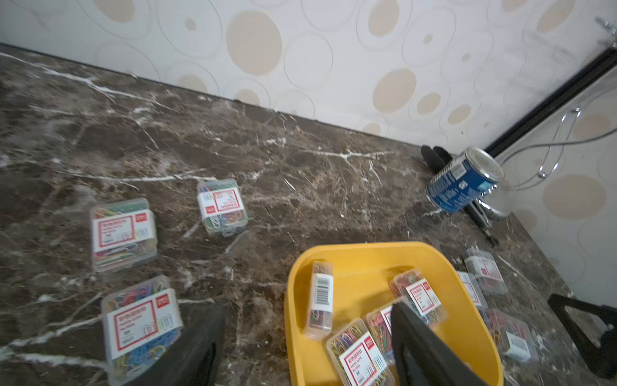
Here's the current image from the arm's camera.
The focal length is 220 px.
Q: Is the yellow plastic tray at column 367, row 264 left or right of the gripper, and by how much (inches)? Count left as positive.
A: -3.5
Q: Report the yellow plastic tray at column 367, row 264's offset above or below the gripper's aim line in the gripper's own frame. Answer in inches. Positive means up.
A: -5.5
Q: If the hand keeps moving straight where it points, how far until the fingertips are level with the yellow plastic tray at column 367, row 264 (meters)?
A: 0.172
